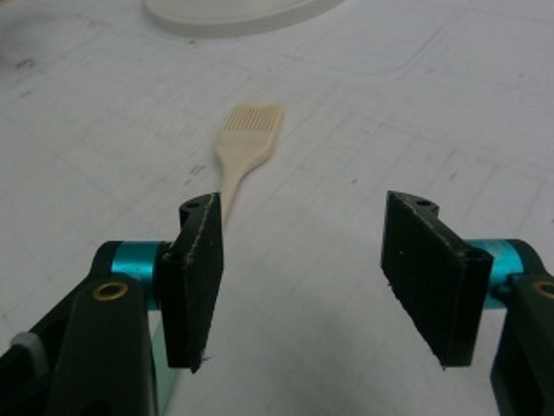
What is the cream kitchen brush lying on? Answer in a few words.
A white, marked surface
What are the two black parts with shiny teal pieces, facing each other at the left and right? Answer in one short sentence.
They are the fingers of a gripper.
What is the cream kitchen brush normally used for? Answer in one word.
Basting
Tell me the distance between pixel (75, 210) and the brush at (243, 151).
approx 96 millimeters
